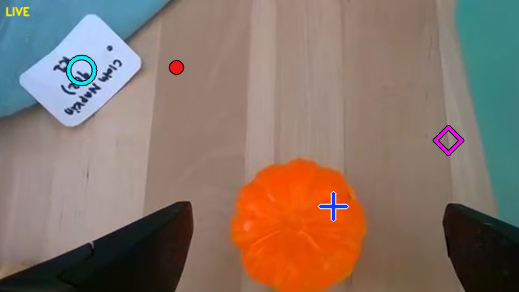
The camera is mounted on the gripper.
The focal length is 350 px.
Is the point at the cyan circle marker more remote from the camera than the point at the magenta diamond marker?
yes

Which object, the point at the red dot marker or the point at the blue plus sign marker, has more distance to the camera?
the point at the red dot marker

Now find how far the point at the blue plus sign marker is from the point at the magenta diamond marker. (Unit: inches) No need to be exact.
about 3 in

